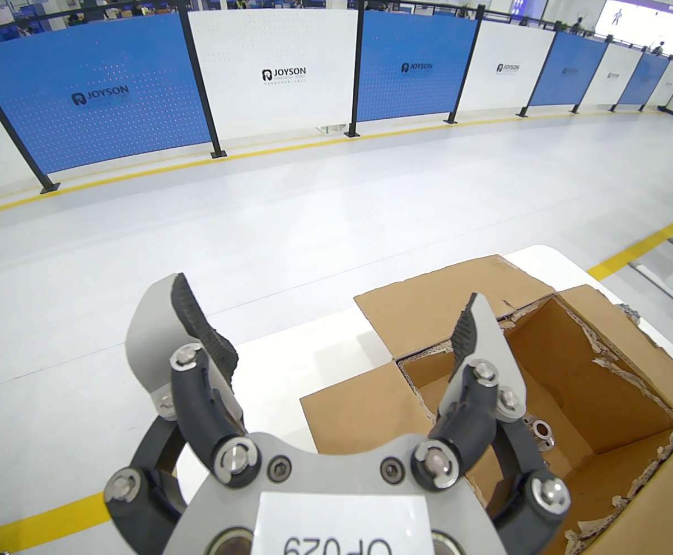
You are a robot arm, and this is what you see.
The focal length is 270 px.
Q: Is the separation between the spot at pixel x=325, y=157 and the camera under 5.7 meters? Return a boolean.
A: True
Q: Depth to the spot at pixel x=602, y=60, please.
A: About 3.66 meters.
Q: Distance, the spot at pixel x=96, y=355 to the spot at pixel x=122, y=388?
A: About 0.24 meters, straight-line.
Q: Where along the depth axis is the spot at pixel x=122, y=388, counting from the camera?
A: Maybe 1.04 meters.
